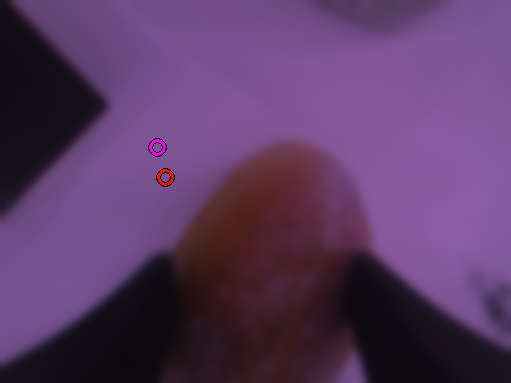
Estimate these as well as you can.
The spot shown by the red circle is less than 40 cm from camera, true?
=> yes
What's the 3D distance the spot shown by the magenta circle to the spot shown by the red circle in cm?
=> 1.4 cm
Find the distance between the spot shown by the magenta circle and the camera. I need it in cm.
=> 17.4 cm
